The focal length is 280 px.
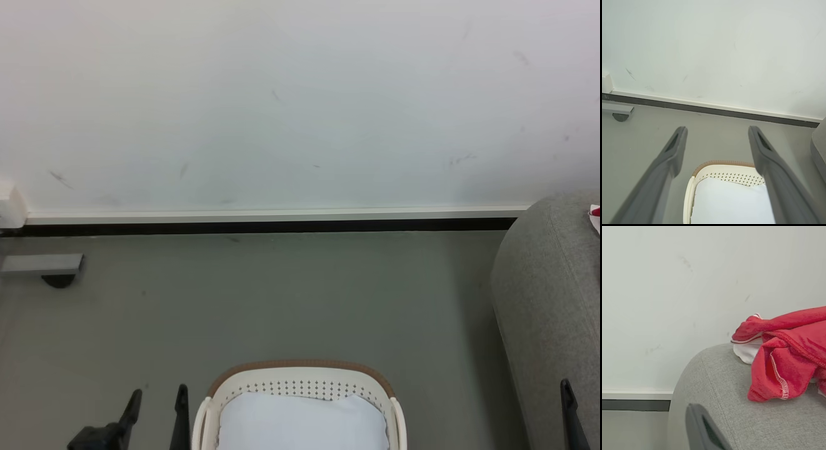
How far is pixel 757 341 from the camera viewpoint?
430 mm

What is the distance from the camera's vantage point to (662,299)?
70.7cm

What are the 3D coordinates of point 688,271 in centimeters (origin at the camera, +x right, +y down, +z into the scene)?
(-6.4, -15.3, 69.7)

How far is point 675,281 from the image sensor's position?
2.292ft

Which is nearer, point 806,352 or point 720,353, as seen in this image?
point 806,352

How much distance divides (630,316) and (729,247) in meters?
0.273

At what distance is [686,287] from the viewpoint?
711 millimetres

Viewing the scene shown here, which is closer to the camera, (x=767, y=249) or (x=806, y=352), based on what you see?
(x=806, y=352)

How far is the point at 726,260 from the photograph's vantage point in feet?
2.323

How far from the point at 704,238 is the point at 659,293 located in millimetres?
154

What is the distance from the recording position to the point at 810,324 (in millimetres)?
389

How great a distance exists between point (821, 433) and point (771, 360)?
0.098m

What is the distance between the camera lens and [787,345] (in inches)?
14.43

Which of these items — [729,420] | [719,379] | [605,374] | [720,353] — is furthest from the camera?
[605,374]

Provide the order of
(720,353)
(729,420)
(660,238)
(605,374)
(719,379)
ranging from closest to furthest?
(729,420), (719,379), (720,353), (660,238), (605,374)

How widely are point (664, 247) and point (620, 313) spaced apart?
0.182 meters

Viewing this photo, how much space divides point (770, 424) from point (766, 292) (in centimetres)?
48.8

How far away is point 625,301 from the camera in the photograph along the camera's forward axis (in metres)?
0.687

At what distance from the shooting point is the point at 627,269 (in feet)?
2.170

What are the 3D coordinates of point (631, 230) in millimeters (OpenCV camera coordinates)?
(-180, -235, 634)

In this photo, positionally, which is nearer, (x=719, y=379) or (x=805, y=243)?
(x=719, y=379)

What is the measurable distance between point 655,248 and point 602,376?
36.1 centimetres

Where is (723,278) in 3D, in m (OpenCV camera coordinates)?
(0.017, -0.137, 0.723)
